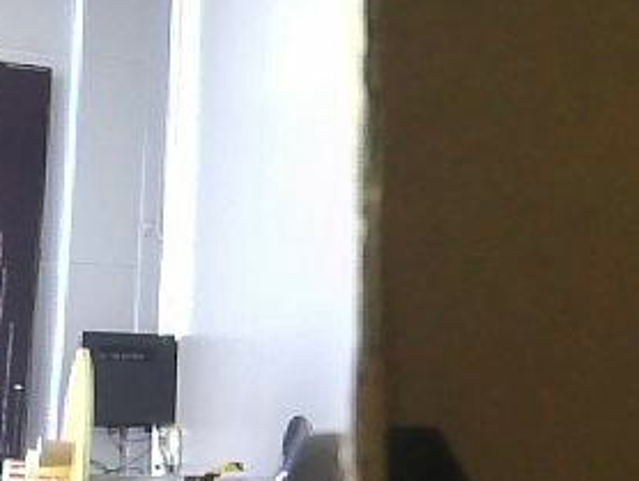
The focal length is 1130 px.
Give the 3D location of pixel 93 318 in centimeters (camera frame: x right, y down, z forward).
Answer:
(-94.6, 32.7, 481.4)

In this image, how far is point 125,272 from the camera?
489.3 centimetres

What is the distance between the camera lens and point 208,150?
4.662 meters

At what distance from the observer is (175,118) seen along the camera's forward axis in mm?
5090

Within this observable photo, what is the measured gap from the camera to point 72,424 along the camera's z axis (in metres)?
3.158

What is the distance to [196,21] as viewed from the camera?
16.545 feet

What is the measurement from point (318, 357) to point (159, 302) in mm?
1910

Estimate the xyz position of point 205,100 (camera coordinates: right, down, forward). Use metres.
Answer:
(-0.477, -0.591, 4.782)

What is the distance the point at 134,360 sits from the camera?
4856mm

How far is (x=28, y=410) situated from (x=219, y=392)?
3.059ft

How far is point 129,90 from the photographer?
505.7cm

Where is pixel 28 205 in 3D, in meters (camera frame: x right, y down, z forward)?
(-1.208, -0.145, 4.787)

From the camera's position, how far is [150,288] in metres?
4.917

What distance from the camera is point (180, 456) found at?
470.4cm
